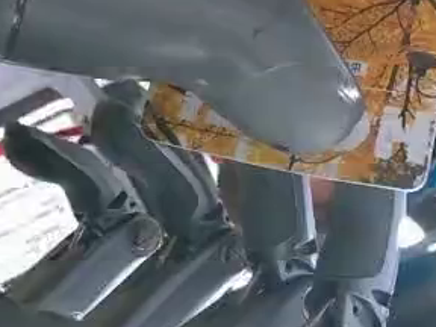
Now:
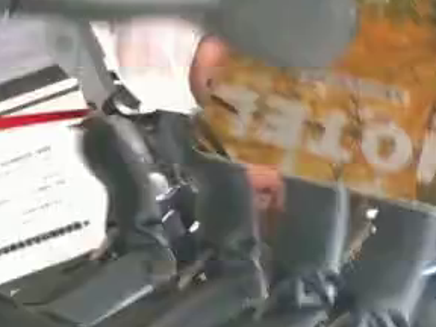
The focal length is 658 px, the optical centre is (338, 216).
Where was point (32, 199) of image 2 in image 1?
[34, 225]
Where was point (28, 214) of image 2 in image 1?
[31, 240]
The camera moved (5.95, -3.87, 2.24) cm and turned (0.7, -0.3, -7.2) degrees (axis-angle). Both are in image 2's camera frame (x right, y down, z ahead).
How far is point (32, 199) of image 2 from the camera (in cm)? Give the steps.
In image 1: (34, 225)
Lens distortion: small
With the camera's turn undone = (34, 225) rotated by (-0.7, 0.3, 7.2) degrees = (39, 195)
Shift in x = 39 - 32 = 7 px, too small to triangulate
Depth ~ 642.1 cm
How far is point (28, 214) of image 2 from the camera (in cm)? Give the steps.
In image 1: (31, 240)
Lens distortion: small
With the camera's turn undone = (31, 240) rotated by (-0.7, 0.3, 7.2) degrees = (34, 210)
Shift in x = 34 - 28 = 6 px, too small to triangulate
Depth ~ 643.9 cm
